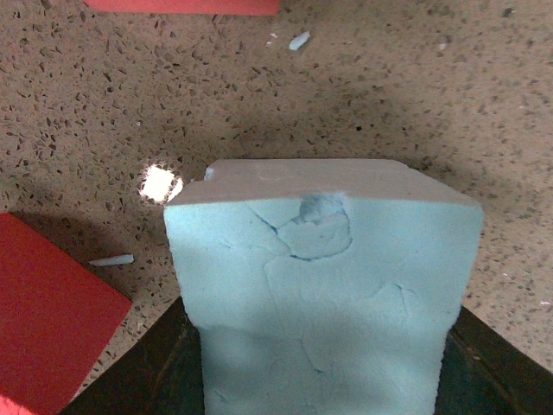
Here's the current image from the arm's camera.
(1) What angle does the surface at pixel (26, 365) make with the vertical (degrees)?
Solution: 8°
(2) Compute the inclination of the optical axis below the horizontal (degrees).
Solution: 75°
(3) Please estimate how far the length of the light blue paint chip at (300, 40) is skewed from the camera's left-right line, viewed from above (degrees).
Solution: 43°
